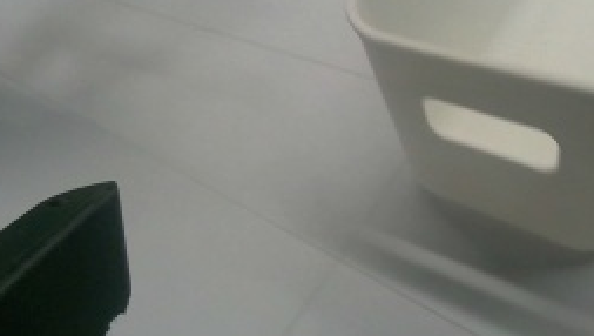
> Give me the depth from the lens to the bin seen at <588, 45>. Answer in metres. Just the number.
0.228
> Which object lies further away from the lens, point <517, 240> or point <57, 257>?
point <517, 240>
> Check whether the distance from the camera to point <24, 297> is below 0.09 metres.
yep
